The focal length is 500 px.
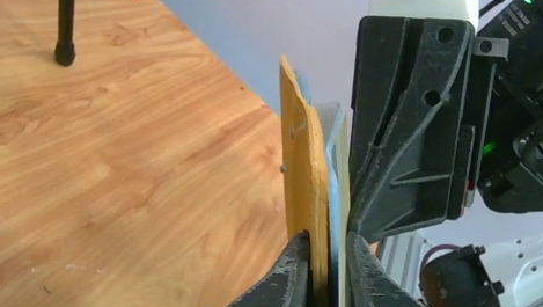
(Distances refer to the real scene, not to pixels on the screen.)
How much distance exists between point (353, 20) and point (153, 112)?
0.33 metres

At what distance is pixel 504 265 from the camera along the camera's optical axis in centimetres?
46.2

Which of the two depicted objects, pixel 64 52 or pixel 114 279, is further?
pixel 64 52

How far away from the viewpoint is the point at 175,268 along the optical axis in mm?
439

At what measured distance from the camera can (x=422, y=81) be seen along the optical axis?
0.763 feet

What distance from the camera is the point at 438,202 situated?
9.65 inches

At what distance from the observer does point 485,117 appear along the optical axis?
0.25 m

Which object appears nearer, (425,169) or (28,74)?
(425,169)

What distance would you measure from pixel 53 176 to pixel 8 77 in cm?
11.2

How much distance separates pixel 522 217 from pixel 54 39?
689 millimetres

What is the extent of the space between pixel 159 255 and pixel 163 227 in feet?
0.11

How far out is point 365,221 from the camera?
202mm

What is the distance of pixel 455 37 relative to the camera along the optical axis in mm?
231

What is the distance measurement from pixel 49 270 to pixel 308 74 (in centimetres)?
51.0

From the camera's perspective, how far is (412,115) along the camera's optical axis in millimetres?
226

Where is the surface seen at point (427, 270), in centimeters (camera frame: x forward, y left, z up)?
(50.5, -16.5, -12.3)

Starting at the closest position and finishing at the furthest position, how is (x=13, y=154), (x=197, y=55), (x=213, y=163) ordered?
(x=13, y=154), (x=213, y=163), (x=197, y=55)

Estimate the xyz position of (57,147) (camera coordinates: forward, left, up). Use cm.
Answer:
(45.2, 18.0, 0.4)

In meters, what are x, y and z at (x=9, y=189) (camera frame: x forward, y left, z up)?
(0.394, 0.191, -0.027)

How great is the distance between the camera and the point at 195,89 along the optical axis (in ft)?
2.19

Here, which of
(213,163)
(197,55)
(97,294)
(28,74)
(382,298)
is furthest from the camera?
(197,55)

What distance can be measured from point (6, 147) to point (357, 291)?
1.286 ft

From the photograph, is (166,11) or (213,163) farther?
(166,11)
